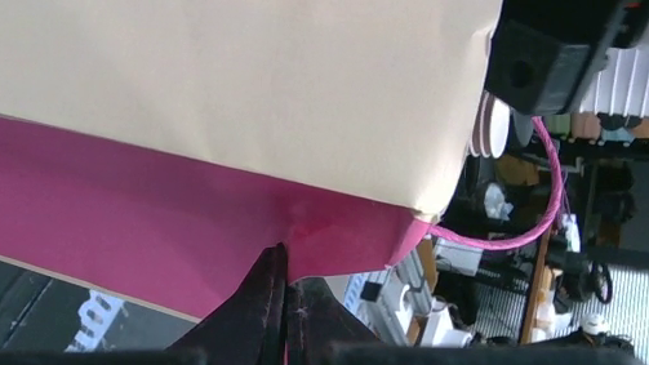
Operator: State the distance between the gripper fingertips and the bag located at (127, 76).
A: 0.068 metres B: 0.034 metres
Robot: A
